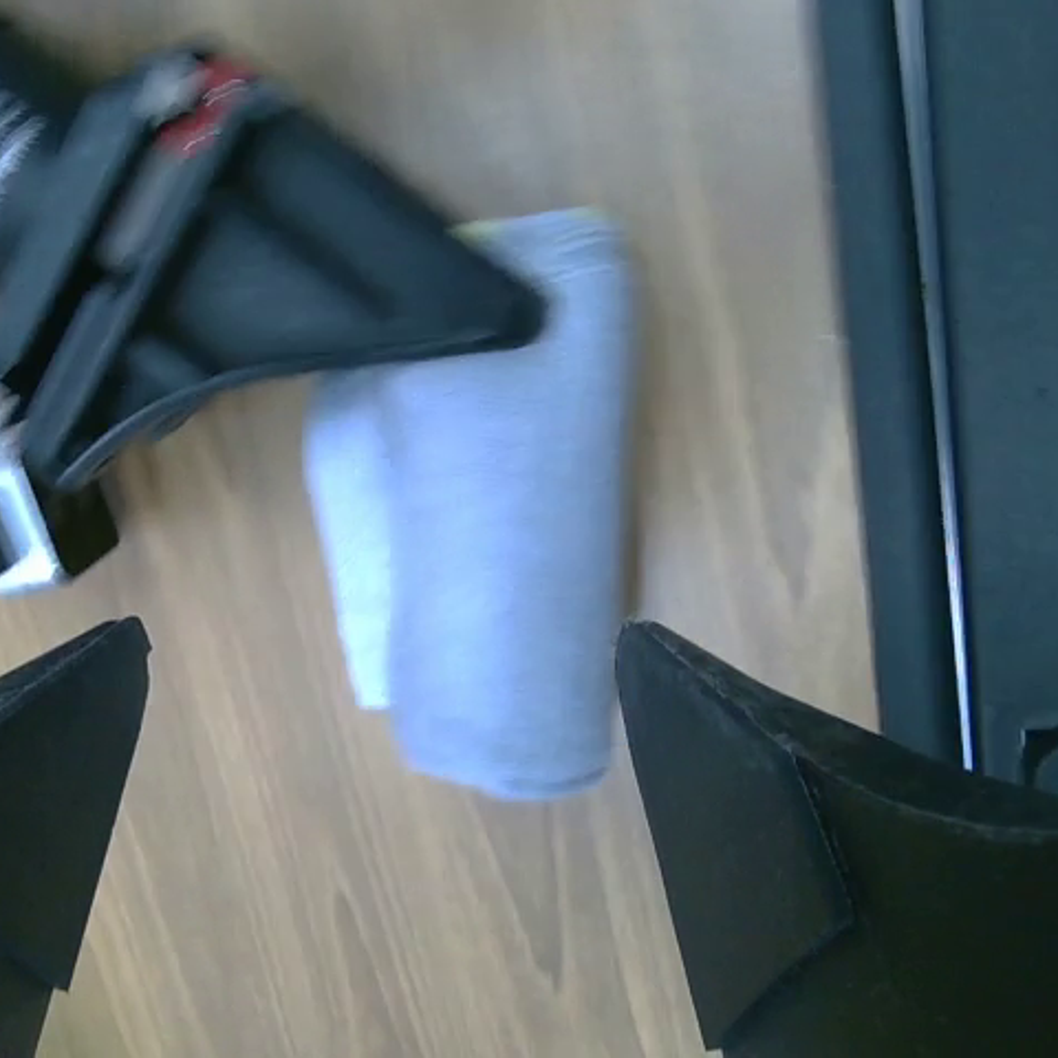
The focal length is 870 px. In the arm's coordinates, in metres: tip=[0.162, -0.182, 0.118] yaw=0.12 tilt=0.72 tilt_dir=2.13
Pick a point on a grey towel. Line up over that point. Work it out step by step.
Grey towel: at (468, 474)
Spot straight below the gripper: (477, 551)
Gap right in the picture ≈ -0.004 m
Gap up in the picture ≈ 0.018 m
Picture right, in the arm's axes = (cos(yaw), sin(yaw)) = (cos(0.12), sin(0.12)) = (0.993, 0.120)
Picture up, in the arm's axes = (-sin(yaw), cos(yaw)) = (-0.120, 0.993)
Move = gap right × picture right + gap up × picture up = -0.004 × (0.993, 0.120) + 0.018 × (-0.120, 0.993) = (-0.006, 0.017) m
New position = tip + move = (0.162, -0.182) + (-0.006, 0.017) = (0.156, -0.165) m
Distance to move = √((-0.006)² + 0.017²) = 0.018 m
Lined up to begin with (within 0.02 m)? 0.018 < 0.02, so yes
